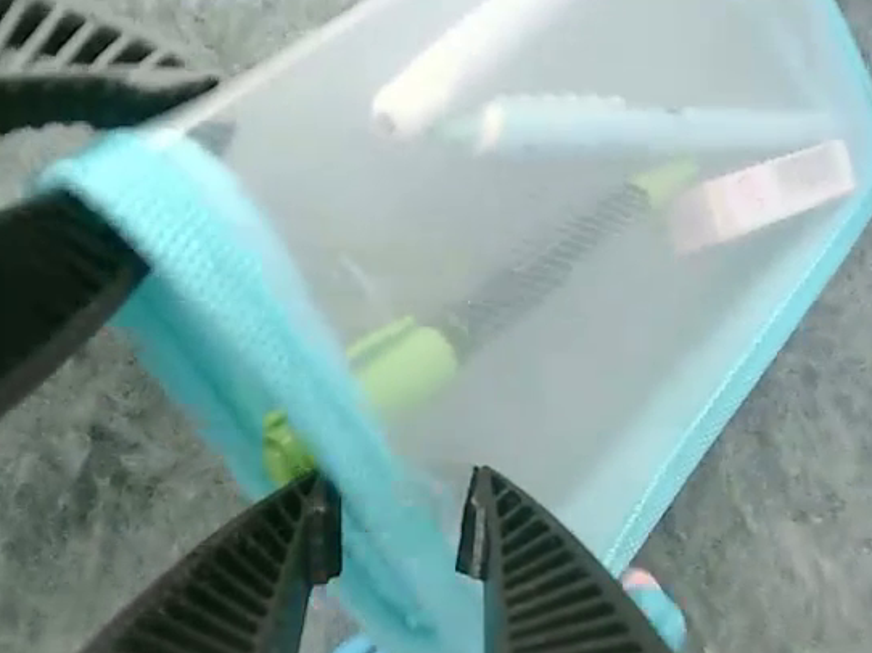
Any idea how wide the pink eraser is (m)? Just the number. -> 0.018
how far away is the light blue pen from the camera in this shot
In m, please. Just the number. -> 0.202
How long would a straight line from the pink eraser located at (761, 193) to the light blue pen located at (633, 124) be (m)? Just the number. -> 0.049
